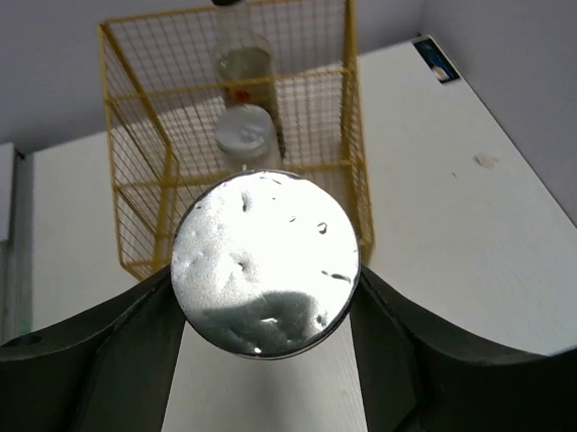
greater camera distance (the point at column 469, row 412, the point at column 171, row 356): The point at column 171, row 356.
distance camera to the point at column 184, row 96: 68 cm.
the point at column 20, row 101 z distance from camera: 61 cm.
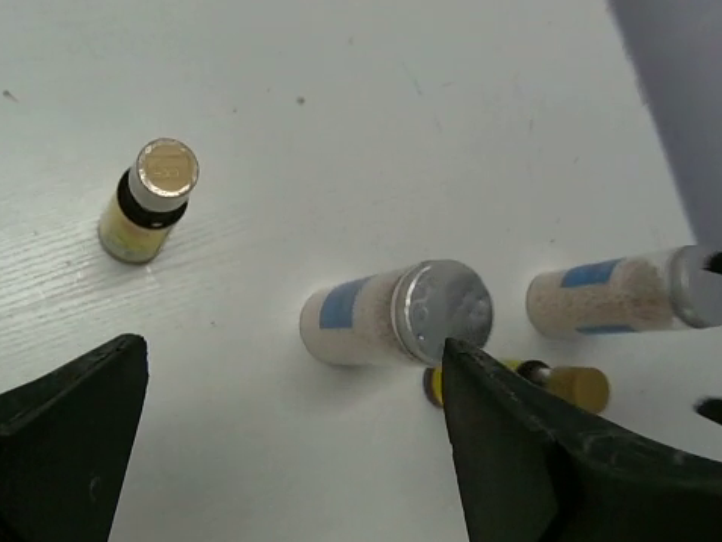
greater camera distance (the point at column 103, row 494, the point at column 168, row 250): The point at column 168, row 250.
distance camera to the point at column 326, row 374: 45 cm.
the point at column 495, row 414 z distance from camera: 10 cm.
